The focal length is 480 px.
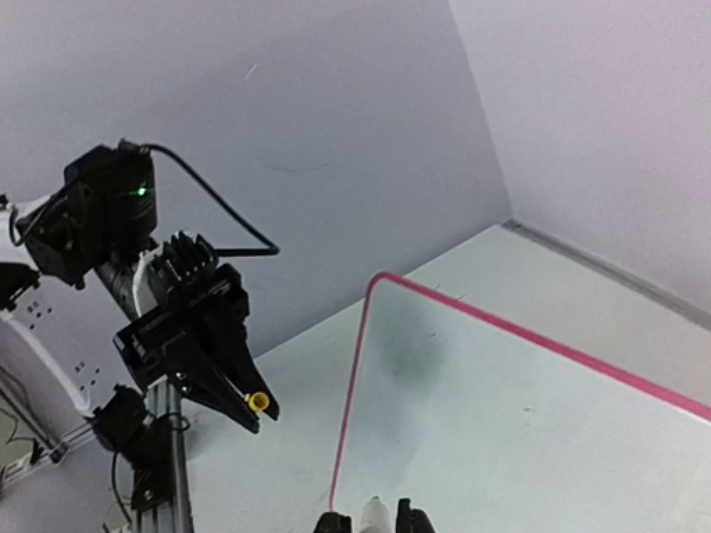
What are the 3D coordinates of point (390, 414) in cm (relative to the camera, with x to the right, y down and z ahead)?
(3.0, 12.6, 39.3)

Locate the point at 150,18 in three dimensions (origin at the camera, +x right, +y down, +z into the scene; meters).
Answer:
(-0.324, -0.393, 0.642)

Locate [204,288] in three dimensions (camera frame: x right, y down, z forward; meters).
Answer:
(-0.104, 0.014, 0.320)

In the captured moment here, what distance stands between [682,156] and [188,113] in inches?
28.03

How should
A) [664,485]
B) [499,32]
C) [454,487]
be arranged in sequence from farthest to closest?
[499,32] → [454,487] → [664,485]

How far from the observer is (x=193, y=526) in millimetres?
558

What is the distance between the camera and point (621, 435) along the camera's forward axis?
0.220 m

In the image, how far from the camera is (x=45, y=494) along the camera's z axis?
0.712 m

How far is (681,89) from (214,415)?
82.5 cm

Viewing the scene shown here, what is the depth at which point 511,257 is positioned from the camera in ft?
2.678

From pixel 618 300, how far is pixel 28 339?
0.818 m

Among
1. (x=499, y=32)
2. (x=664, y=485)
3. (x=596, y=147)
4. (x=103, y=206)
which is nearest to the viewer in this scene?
(x=664, y=485)

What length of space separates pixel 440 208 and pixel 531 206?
17.8cm

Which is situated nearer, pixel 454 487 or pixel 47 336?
pixel 454 487

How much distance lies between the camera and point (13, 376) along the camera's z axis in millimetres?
731

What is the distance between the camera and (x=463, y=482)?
315mm

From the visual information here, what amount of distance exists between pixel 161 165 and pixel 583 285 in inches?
27.29

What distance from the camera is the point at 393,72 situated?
0.796 meters

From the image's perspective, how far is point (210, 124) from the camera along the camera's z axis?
0.730m

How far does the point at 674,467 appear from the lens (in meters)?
0.190

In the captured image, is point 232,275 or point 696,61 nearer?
point 232,275

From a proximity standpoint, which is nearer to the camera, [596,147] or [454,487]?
[454,487]

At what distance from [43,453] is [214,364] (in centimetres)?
81.0
